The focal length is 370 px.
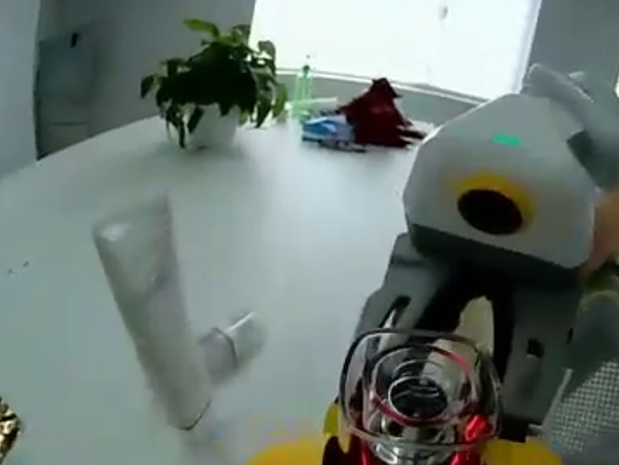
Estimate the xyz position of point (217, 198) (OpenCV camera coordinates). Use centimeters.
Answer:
(-16.9, -6.2, 65.3)

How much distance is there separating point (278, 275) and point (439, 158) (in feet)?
1.149

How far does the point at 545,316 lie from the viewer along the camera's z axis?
122mm

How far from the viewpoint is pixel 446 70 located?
6.689 ft

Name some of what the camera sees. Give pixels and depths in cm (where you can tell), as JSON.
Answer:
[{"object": "clear cap", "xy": [418, 429]}, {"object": "potted plant", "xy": [212, 80], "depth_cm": 83.4}, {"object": "white tube", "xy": [153, 311], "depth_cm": 17.9}]

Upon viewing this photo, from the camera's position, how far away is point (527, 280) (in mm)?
132

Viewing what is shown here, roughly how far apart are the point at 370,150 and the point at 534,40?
161.8 centimetres

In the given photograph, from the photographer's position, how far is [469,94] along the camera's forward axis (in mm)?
2055

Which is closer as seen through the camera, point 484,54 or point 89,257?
point 89,257

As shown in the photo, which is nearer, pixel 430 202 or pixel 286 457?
pixel 286 457

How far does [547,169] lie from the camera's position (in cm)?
9.4

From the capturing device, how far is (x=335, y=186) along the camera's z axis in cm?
74.2

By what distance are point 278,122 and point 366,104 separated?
39.1 centimetres

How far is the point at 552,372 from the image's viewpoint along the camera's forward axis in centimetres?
11.0

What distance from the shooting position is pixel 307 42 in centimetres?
219.0

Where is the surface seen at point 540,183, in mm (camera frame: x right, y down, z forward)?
(69, -17, 96)

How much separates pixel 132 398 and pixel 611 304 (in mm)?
375

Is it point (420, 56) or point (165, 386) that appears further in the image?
point (420, 56)
